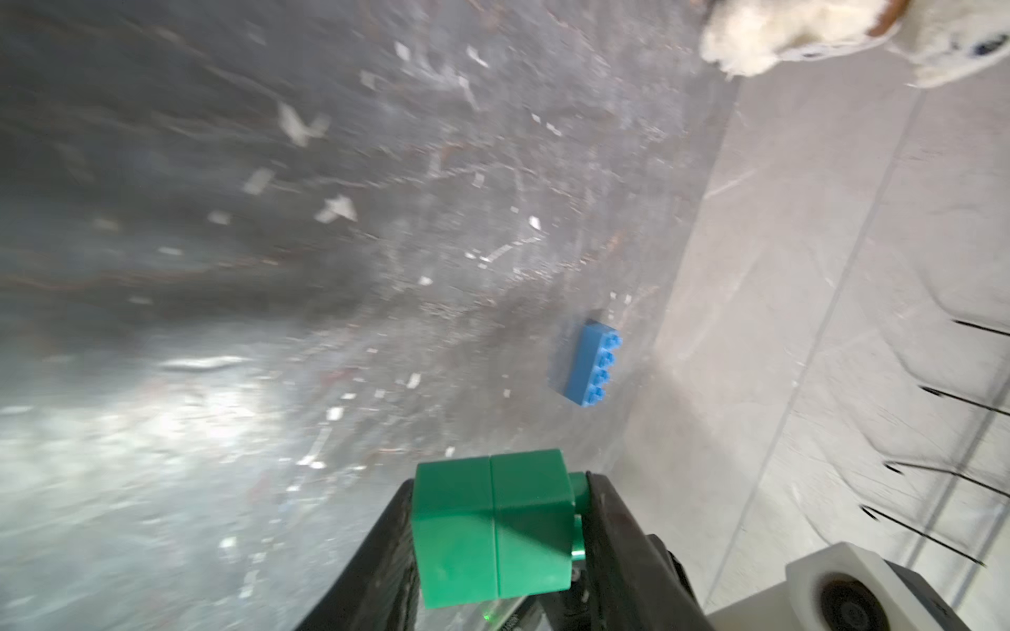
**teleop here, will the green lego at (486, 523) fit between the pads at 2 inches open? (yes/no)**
Yes

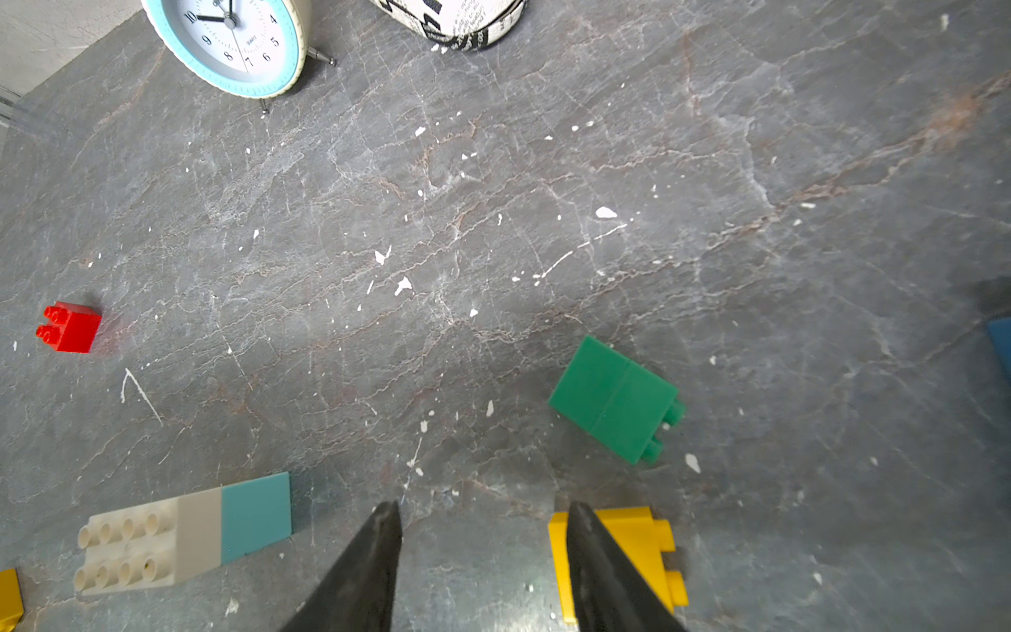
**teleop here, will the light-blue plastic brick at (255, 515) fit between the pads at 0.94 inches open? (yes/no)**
No

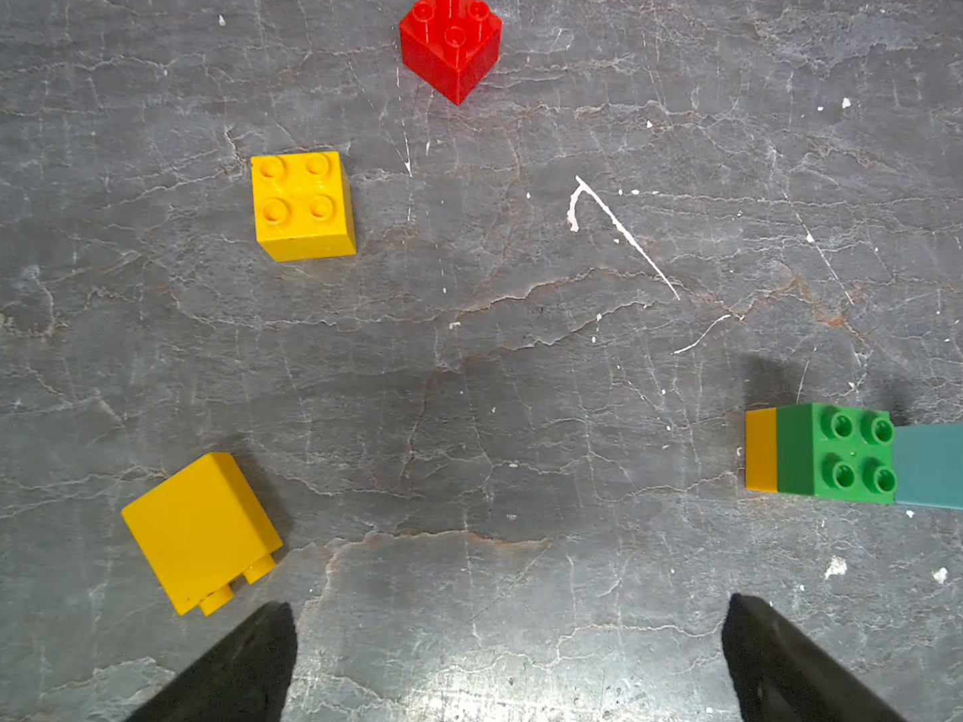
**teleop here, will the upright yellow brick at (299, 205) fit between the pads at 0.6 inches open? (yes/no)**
No

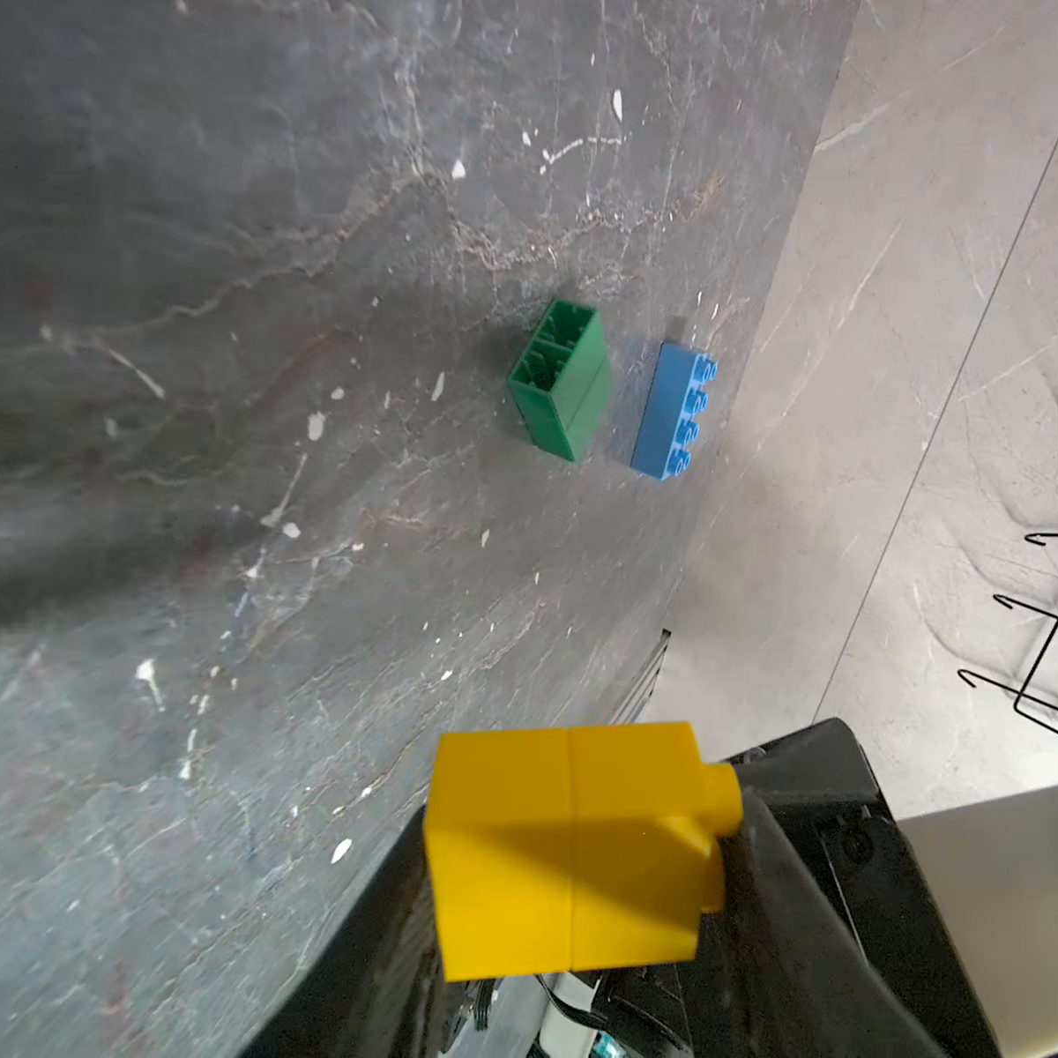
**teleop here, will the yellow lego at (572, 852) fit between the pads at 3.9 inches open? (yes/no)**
Yes

